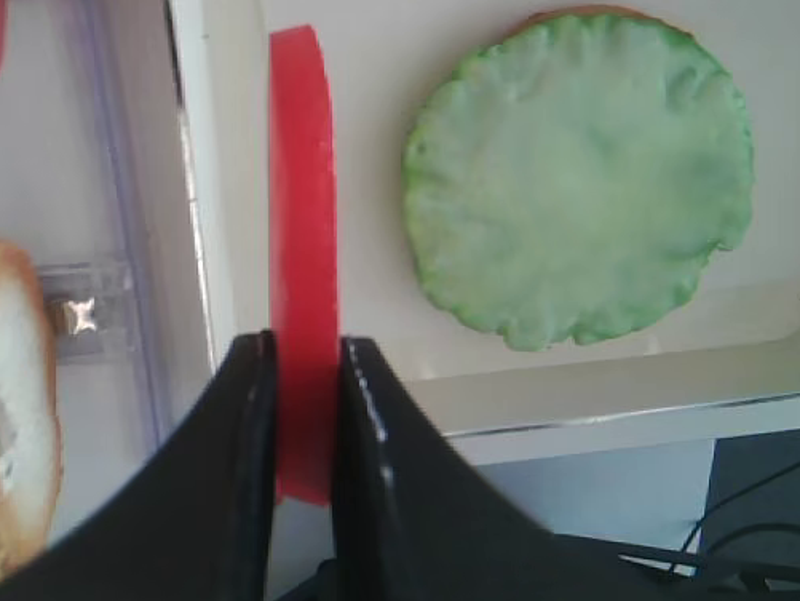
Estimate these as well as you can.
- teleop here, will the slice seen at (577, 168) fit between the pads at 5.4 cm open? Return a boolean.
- False
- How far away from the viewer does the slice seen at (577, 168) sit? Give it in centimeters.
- 25.3 cm, roughly.
